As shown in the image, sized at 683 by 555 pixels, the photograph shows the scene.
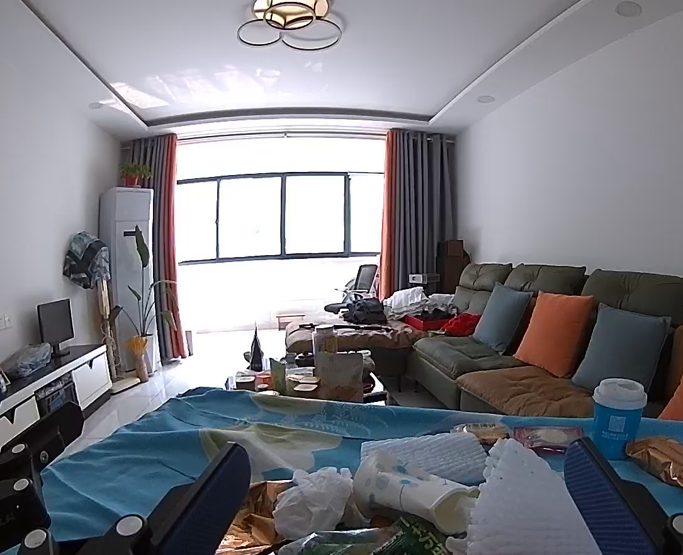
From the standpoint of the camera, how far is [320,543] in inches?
6.61

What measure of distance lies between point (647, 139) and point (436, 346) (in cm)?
166.1

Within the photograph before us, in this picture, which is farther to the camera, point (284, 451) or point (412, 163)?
point (412, 163)

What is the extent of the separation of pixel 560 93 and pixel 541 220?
3.050 ft

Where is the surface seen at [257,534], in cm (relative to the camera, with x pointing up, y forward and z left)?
(-16.4, 21.0, 6.2)

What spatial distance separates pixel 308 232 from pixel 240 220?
867mm

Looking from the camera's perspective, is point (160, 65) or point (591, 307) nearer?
point (591, 307)

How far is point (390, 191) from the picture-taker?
3783 millimetres

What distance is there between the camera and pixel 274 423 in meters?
0.440

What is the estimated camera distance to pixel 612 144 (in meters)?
1.670

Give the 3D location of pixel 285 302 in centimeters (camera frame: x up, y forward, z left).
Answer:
(-30.2, 481.9, 70.3)

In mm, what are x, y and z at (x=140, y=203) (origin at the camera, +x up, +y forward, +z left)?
(747, 3239, 1895)

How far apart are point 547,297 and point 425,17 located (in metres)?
1.748

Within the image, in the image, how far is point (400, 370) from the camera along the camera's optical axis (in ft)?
8.129

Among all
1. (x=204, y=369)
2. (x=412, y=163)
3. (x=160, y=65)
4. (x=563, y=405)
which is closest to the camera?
(x=563, y=405)

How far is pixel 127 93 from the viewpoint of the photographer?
2586 millimetres

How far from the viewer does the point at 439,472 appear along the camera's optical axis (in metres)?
0.289

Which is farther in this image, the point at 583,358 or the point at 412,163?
the point at 412,163

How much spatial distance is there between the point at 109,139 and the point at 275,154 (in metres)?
2.067

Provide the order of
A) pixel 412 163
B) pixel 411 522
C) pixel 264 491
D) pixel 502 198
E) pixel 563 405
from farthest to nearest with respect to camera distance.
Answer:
pixel 412 163, pixel 502 198, pixel 563 405, pixel 264 491, pixel 411 522

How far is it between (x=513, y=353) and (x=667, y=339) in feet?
3.269

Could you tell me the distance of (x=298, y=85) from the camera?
9.603ft

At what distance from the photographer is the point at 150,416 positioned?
0.434 meters
